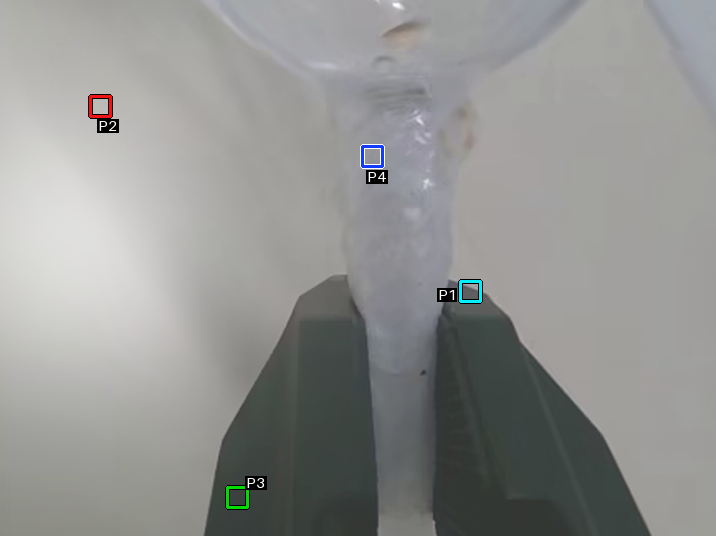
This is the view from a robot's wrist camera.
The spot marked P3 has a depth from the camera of 2.4 in.
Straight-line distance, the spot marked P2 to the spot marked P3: 4.9 in.
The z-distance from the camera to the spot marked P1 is 3.3 in.
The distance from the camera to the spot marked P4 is 3.0 in.
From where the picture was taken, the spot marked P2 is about 6.2 in away.
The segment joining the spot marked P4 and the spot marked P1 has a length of 0.8 in.
